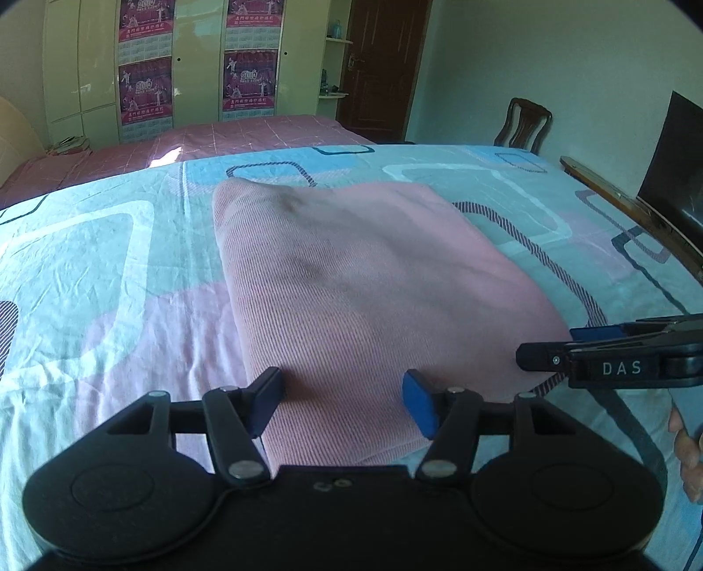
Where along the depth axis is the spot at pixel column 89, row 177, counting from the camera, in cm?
106.2 centimeters.
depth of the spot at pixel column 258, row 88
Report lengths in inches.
76.9 inches.
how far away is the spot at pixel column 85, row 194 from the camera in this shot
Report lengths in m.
0.341 meters.
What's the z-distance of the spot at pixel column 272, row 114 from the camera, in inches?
84.5 inches.
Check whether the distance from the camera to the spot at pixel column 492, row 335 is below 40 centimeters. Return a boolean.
True
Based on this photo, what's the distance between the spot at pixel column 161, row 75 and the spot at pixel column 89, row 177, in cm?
109.8 centimeters.
